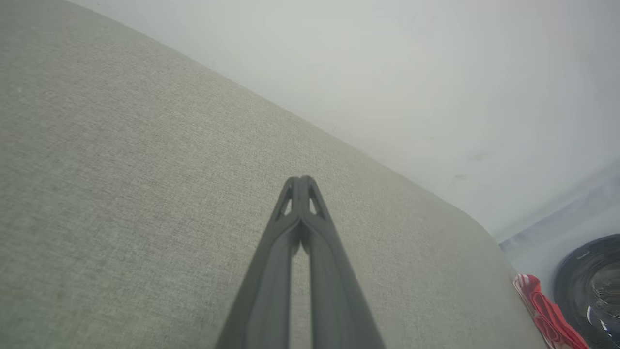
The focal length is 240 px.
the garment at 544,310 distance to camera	38 centimeters
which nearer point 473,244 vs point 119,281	Point 119,281
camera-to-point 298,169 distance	31 centimeters
